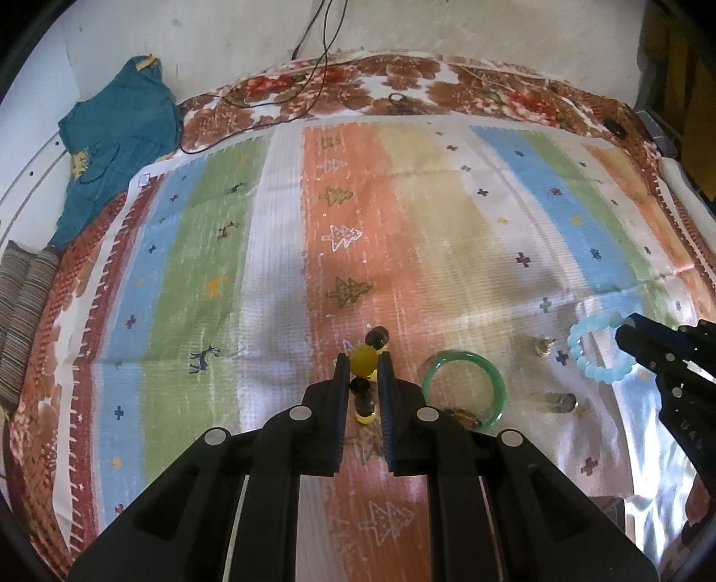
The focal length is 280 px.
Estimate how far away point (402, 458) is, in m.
0.060
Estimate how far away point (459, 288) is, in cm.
25.2
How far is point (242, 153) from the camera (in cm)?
39.6
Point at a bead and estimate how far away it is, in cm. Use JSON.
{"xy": [364, 358], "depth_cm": 11.8}
